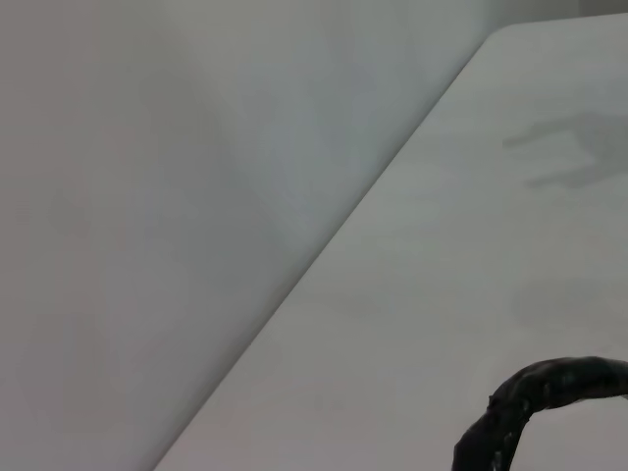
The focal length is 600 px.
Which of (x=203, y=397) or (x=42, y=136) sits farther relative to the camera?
(x=203, y=397)

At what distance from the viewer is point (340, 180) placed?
57.3 cm

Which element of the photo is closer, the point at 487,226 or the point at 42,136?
the point at 42,136

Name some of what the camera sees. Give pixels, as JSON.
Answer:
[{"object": "handle", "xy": [550, 392]}]

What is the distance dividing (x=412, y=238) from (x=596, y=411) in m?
0.211

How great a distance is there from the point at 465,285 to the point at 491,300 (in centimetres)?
2.6

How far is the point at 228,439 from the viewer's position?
43.0 centimetres

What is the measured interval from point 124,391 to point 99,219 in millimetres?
125

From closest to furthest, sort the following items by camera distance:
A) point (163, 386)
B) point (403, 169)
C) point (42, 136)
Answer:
point (42, 136) < point (163, 386) < point (403, 169)

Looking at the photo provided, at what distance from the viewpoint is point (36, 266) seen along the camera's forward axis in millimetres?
360

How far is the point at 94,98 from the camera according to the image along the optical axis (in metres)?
0.372

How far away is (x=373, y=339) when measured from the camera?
44.9 cm

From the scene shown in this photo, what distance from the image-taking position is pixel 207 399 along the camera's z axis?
48.2cm

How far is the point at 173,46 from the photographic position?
16.12 inches

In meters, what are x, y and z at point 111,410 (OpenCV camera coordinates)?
(-0.135, 0.119, 0.416)

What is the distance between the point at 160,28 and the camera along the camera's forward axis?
400mm

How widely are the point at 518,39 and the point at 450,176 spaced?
0.263 meters

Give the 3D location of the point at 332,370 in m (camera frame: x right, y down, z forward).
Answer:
(0.018, 0.098, 0.441)
